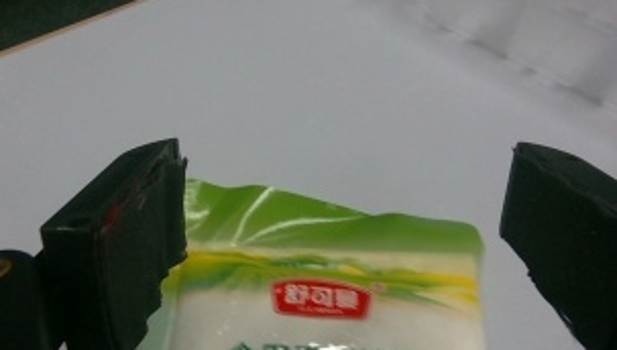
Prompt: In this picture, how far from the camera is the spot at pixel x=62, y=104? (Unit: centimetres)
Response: 27.7 centimetres.

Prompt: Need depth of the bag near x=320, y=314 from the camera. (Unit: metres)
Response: 0.175 metres.

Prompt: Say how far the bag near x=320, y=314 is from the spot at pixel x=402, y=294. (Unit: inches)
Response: 1.5 inches.

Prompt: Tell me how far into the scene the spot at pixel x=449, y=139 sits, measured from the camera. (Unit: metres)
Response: 0.283 metres.

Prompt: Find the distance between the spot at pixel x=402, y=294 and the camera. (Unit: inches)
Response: 7.4 inches.

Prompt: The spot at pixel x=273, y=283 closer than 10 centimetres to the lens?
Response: No.

